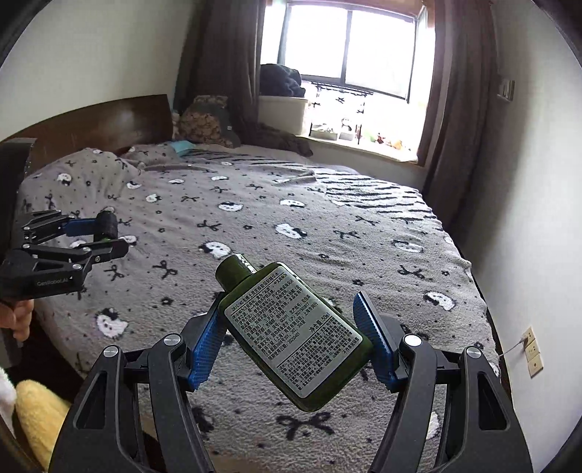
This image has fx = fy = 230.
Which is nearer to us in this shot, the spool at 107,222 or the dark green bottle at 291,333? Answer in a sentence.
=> It's the dark green bottle.
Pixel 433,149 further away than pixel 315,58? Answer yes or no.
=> no
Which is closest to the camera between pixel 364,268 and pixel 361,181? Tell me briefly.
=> Pixel 364,268, I think.
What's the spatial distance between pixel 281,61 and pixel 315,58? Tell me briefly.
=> Roughly 36.4 centimetres in a straight line.
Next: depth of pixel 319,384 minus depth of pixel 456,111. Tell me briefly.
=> Close to -103.0 centimetres.
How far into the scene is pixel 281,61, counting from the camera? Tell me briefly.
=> Roughly 190.5 centimetres.
